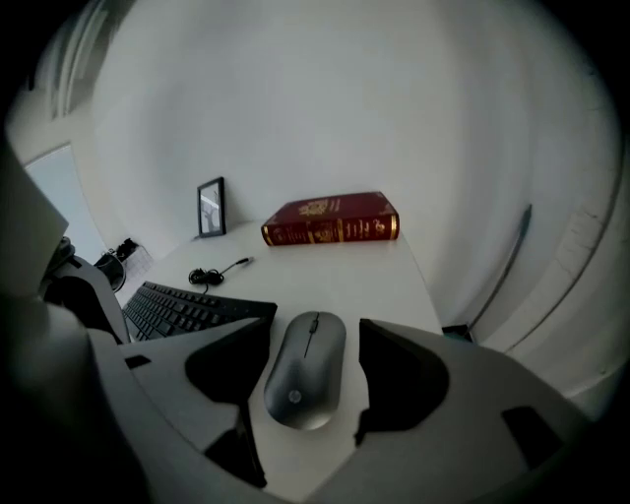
Q1. How far away does the grey mouse @ x=306, y=369 sit from the point where this was shot?
(a) 1.0 inches
(b) 8.8 inches
(c) 2.0 inches
(d) 4.2 inches
A1. d

Q2. How far away does the point at x=430, y=230 sit from the point where this was shot?
(a) 3.4 inches
(b) 7.3 inches
(c) 15.7 inches
A2. c

Q3. How far away does the point at x=339, y=273 sit from the point where this was shot?
(a) 41.2 inches
(b) 4.0 inches
(c) 18.9 inches
(d) 8.7 inches
A3. d

Q4. How far away does the point at x=210, y=204 sit from the point where this was shot?
(a) 9.4 inches
(b) 18.6 inches
A4. b

